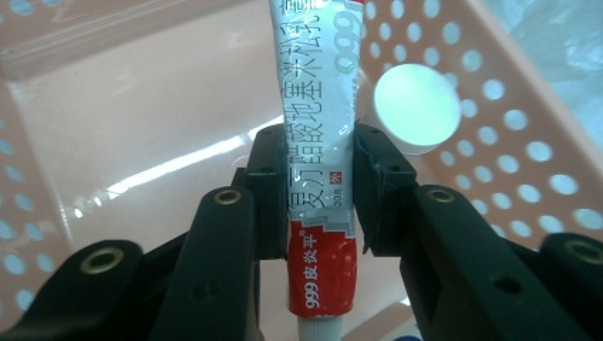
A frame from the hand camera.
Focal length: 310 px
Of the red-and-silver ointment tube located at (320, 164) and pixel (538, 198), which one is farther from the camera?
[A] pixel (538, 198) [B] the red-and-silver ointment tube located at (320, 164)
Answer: A
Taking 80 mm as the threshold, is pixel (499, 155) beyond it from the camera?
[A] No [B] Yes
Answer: B
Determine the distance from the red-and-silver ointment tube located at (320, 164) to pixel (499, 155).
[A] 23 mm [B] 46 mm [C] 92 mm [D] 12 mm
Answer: C
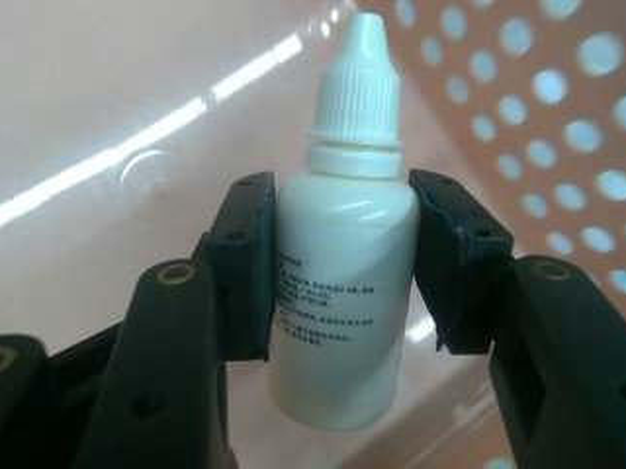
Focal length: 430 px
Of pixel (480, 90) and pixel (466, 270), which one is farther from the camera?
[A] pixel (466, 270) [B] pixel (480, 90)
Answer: B
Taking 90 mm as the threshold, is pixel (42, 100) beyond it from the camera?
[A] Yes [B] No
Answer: A
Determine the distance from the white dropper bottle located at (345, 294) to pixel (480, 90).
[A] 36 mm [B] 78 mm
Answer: B
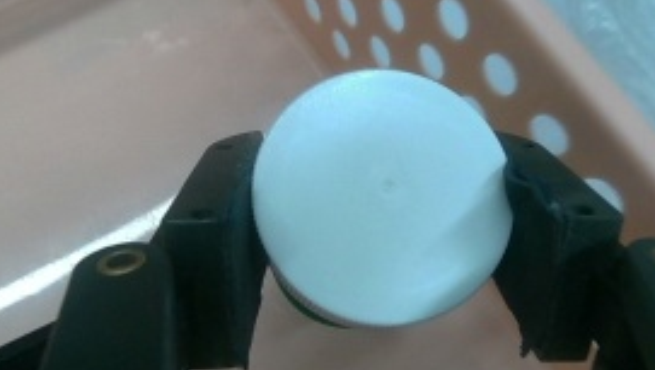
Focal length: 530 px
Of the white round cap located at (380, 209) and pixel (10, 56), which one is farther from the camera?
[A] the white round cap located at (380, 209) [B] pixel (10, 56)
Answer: B
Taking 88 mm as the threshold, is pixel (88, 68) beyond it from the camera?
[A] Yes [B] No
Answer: A
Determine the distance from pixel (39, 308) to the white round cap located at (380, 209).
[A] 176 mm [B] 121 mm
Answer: B
